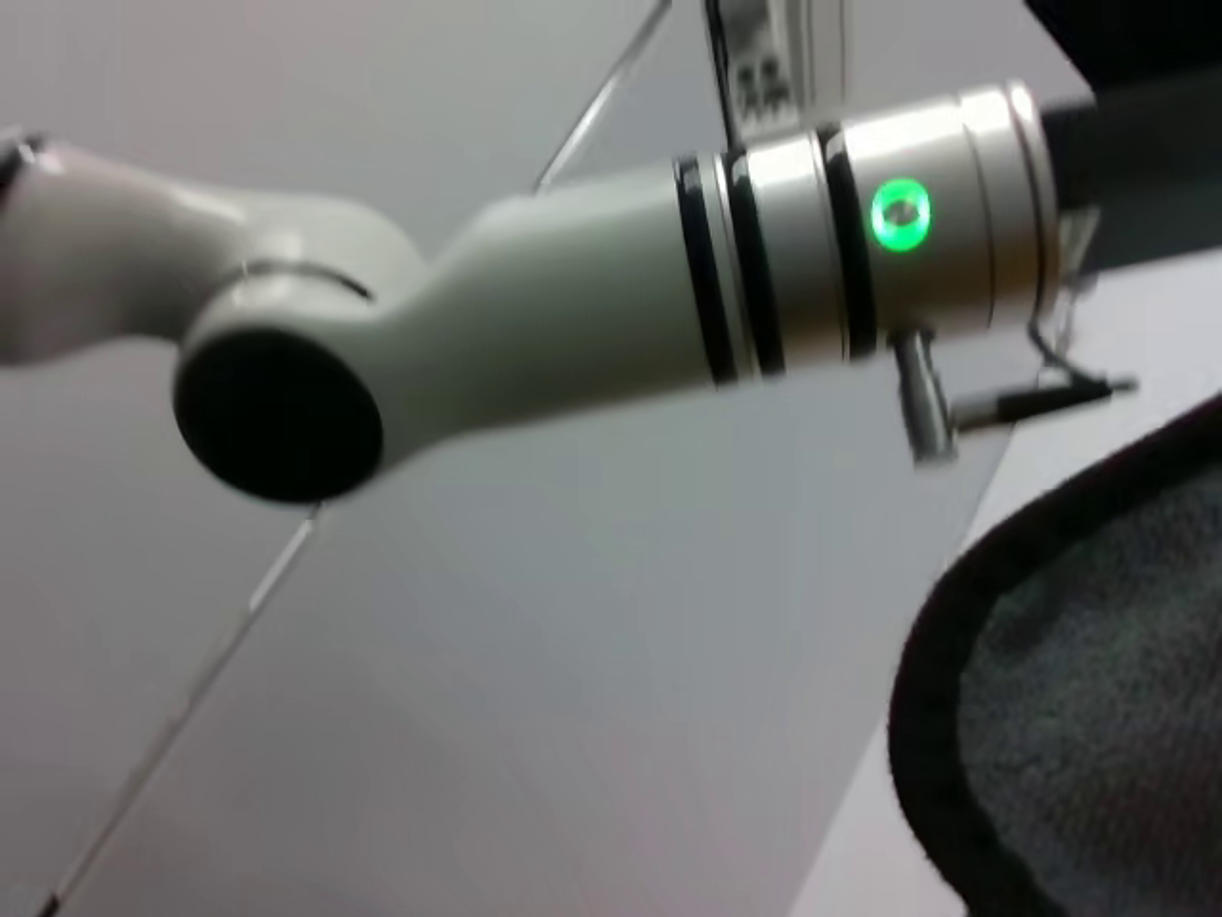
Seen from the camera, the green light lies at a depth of 290 mm.
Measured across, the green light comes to 14 mm.
